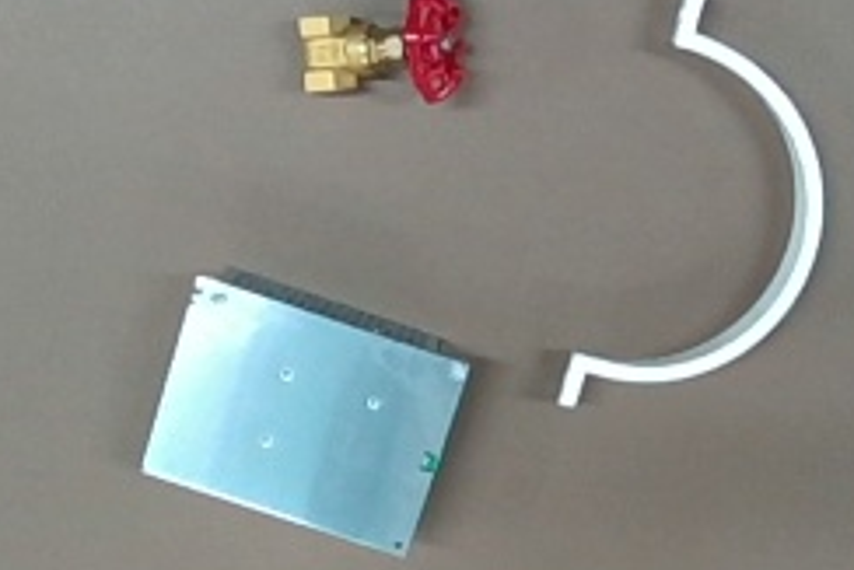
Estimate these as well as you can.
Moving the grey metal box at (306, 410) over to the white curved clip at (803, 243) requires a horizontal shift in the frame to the right.
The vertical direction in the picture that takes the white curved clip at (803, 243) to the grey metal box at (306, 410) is down.
